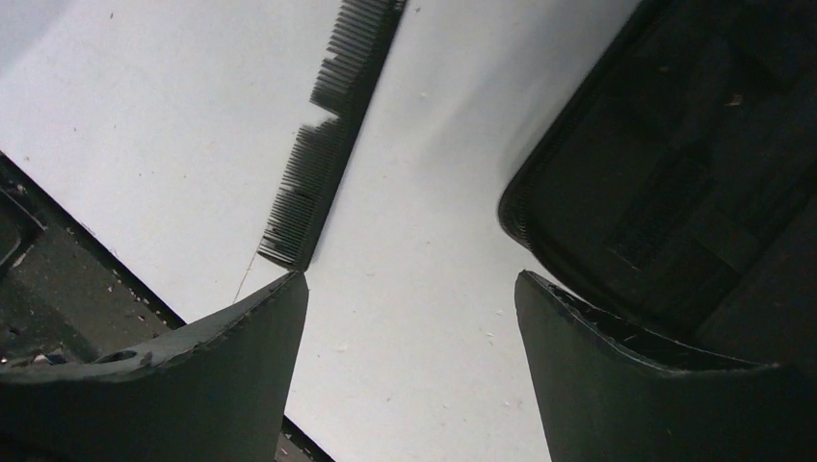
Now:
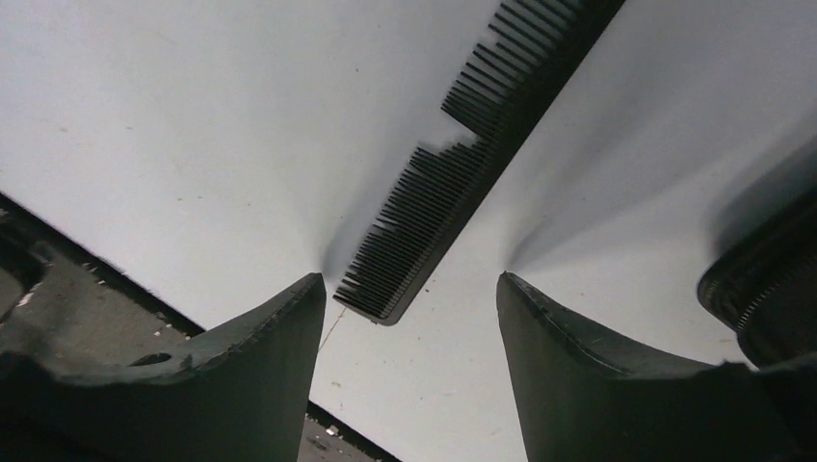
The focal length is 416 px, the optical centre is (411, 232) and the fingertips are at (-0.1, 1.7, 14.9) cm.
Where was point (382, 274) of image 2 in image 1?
[292, 228]
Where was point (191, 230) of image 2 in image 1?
[145, 197]
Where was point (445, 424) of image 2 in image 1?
[348, 390]
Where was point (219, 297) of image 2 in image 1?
[160, 254]
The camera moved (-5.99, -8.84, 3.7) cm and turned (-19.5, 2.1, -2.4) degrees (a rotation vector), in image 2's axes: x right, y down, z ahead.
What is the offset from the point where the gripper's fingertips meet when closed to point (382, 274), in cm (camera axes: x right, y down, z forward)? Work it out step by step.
Match in image 1: (292, 228)
Lens distortion: small
Corrected for the turn = (292, 228) rotated by (19.5, -2.1, 2.4) degrees = (270, 73)
Disparity in y = 73 − 274 = -201 px
Pixels from centre = 73 − 232 = -159 px
Depth = (focal length × move down − pixels from centre × move ahead) / disparity = (416 × (-8.84) − (-159) × 3.7) / (-201) = (-3677.44 − (-588.3)) / (-201) = -3089.14 / (-201) = 15.4 cm
Right of the camera = (x − centre x) × depth / focal length = (382 − 411) × 15.4 / 416 = -1.1 cm
Down from the camera = (y − centre y) × depth / focal length = (274 − 232) × 15.4 / 416 = 1.6 cm
Offset = (right, down, depth) − fingertips = (-1.1, 1.6, 15.4) − (-0.1, 1.7, 14.9) = (-1.0, -0.1, 0.5) cm
Would closing now pinch that exact spot? yes
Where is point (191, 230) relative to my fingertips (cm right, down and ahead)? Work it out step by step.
Match in image 1: (145, 197)
Lens distortion: small
Corrected for the turn = (145, 197) rotated by (19.5, -2.1, 2.4) degrees = (100, 27)
Disparity in y = 27 − 230 = -203 px
Pixels from centre = 27 − 232 = -205 px
Depth = (focal length × move down − pixels from centre × move ahead) / disparity = (416 × (-8.84) − (-205) × 3.7) / (-203) = (-3677.44 − (-758.5)) / (-203) = -2918.94 / (-203) = 14.4 cm
Right of the camera = (x − centre x) × depth / focal length = (191 − 411) × 14.4 / 416 = -7.6 cm
Down from the camera = (y − centre y) × depth / focal length = (230 − 232) × 14.4 / 416 = -0.1 cm
Offset = (right, down, depth) − fingertips = (-7.6, -0.1, 14.4) − (-0.1, 1.7, 14.9) = (-7.5, -1.8, -0.5) cm
Would closing now pinch that exact spot? no
